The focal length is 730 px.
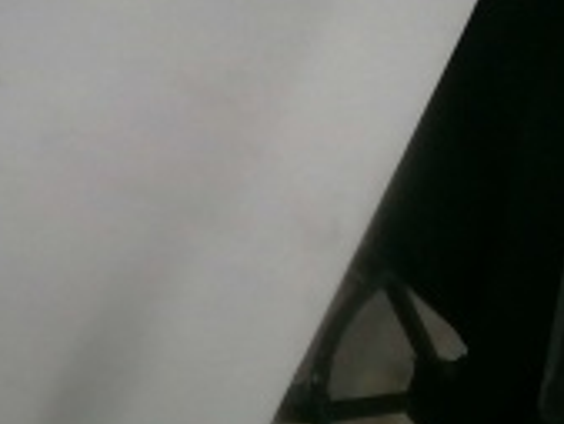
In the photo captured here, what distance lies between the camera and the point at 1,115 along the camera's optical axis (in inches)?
7.99

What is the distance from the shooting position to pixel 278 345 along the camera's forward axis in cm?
22.5

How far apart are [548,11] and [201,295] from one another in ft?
0.83

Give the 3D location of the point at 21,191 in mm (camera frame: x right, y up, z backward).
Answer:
(-76, 6, -204)

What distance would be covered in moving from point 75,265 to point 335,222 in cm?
8.1

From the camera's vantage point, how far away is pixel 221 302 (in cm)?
22.0

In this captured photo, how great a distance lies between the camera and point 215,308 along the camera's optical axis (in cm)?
22.0

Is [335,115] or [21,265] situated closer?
[21,265]

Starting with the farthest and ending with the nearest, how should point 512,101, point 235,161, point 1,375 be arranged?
point 512,101, point 235,161, point 1,375

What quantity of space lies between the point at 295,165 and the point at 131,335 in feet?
0.24

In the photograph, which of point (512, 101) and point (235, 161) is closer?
point (235, 161)

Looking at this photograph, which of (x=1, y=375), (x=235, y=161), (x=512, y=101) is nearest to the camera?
(x=1, y=375)

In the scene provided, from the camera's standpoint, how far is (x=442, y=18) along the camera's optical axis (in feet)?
0.79

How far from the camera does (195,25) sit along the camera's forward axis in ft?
0.72

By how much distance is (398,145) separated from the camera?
237mm

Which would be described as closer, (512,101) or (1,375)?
(1,375)

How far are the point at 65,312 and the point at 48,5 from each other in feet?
0.30

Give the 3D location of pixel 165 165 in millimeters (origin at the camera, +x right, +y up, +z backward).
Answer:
(-36, 14, -216)

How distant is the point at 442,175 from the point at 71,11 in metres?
0.23

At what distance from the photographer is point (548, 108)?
367mm

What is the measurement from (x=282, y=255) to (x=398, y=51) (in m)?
0.07

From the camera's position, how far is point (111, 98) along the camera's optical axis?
21.2 cm

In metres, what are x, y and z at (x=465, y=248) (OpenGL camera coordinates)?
(0.092, -0.019, -0.390)
